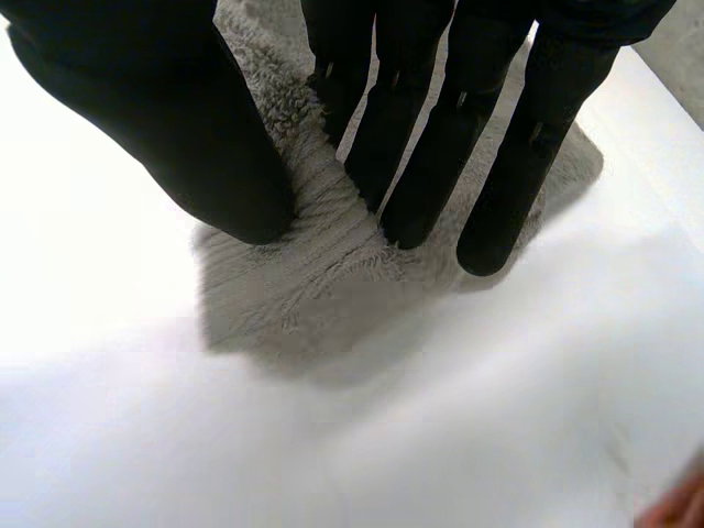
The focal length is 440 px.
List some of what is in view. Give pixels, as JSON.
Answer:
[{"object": "towel", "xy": [298, 276]}]

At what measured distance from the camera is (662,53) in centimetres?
50.3

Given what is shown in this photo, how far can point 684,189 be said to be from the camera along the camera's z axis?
0.395 metres

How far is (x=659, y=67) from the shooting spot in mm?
509

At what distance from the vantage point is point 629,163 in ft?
1.264

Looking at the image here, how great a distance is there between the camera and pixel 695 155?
0.430m

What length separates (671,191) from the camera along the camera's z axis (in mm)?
387

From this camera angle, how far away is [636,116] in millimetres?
427

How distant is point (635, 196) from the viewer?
0.370 m
